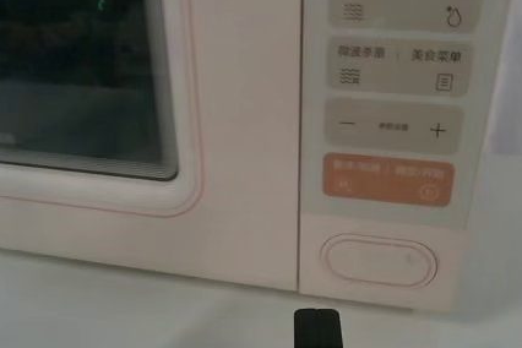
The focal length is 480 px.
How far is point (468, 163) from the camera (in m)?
0.210
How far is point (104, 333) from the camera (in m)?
0.250
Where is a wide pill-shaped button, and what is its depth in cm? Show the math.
Position in the image: (379, 260)
Endpoints: (321, 255), (436, 267)
Apparent span = sqrt((436 - 321)^2 + (267 - 255)^2) = 116 px
Actual span: about 5.7 cm
Depth = focal length * actual span / apparent span = 480 * 5.7 / 116 = 23.6 cm
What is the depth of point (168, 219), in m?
0.257
